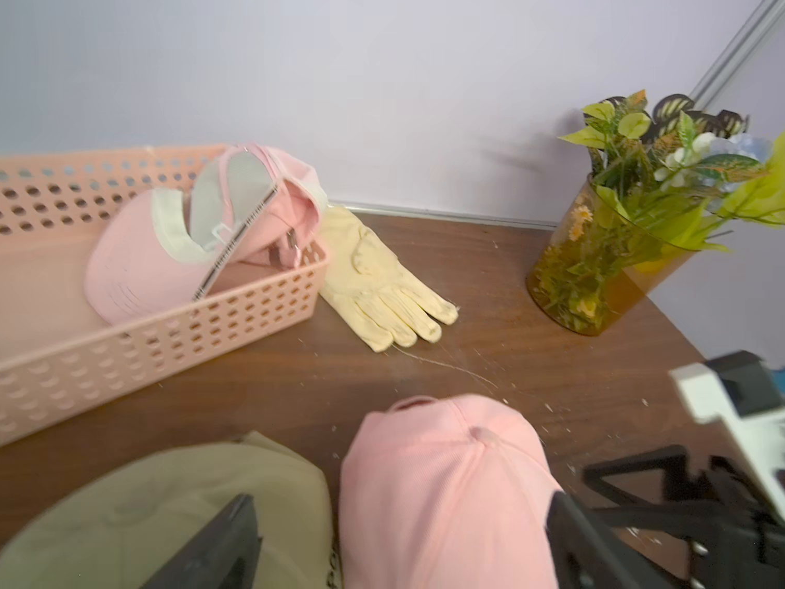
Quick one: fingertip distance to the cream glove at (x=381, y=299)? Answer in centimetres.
32.8 cm
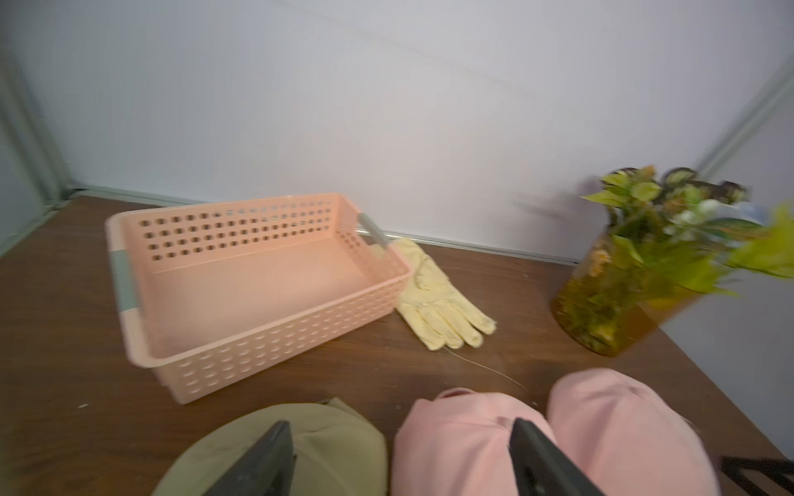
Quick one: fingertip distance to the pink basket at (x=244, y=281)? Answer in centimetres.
36.7 cm
